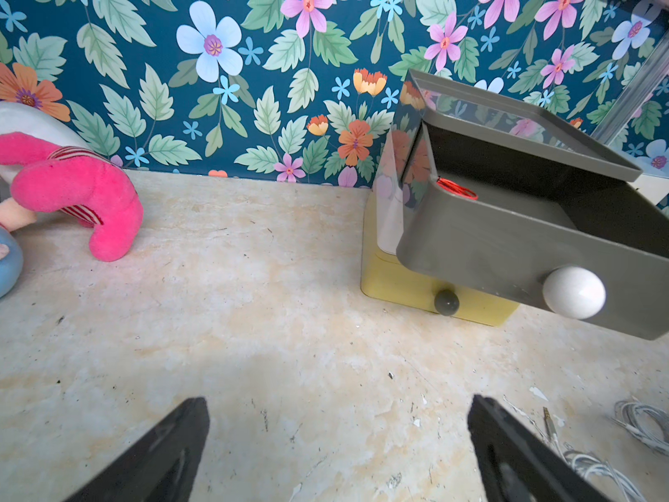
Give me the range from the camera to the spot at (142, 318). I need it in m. 0.286 metres
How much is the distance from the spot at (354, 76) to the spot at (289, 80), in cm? 11.0 centimetres
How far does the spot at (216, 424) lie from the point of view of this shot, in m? 0.233 metres
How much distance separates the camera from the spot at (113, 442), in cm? 21.2 centimetres
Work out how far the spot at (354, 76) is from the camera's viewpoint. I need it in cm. 48.1 centimetres
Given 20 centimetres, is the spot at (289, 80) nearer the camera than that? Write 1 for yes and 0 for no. 0
